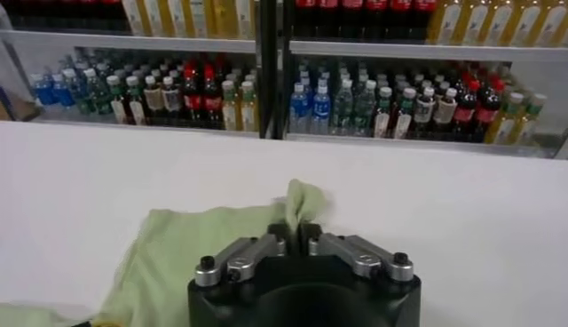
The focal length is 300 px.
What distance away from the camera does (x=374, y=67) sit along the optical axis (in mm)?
1006

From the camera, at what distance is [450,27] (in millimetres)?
852

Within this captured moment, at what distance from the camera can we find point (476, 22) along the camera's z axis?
0.843 meters

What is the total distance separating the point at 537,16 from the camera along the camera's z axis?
0.836 metres

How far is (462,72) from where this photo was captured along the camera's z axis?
3.134ft

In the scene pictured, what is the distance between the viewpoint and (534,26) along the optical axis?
2.769 ft

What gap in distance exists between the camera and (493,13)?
839mm
